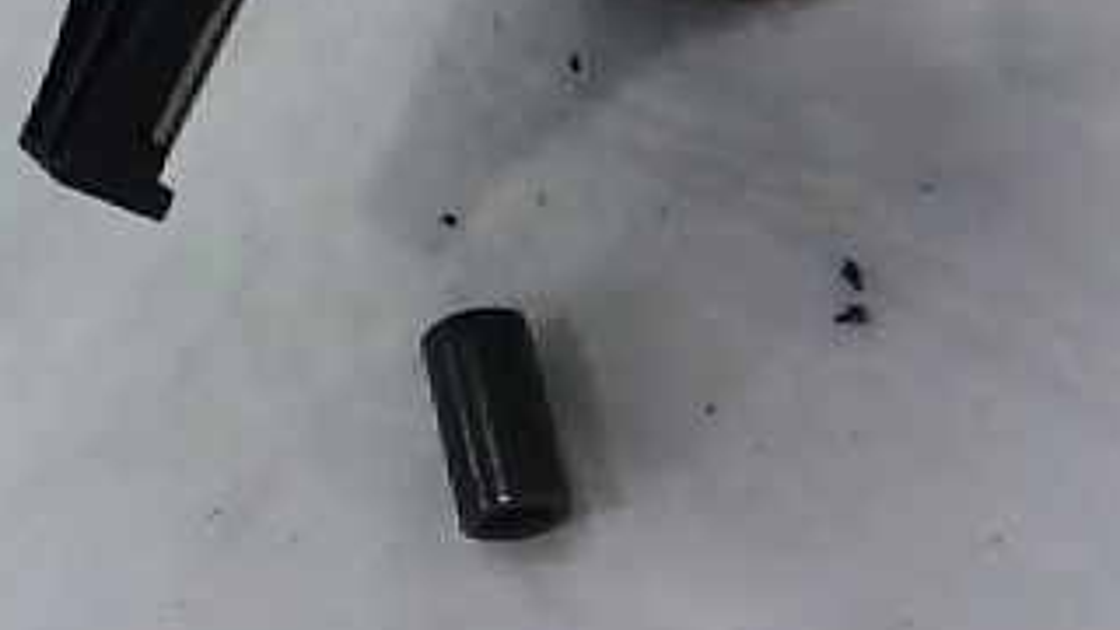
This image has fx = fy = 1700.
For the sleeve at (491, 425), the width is 2cm.
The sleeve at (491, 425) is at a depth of 27cm.
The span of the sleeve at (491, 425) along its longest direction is 4cm.
